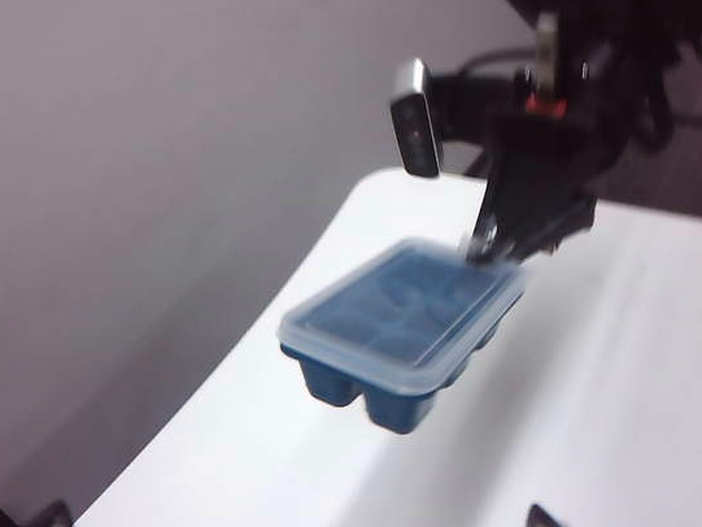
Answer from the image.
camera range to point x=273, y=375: 45.8 centimetres.
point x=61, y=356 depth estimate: 73.5 centimetres.
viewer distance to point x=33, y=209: 65.5 centimetres.
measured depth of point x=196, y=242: 86.5 centimetres.
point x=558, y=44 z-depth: 27.4 centimetres.
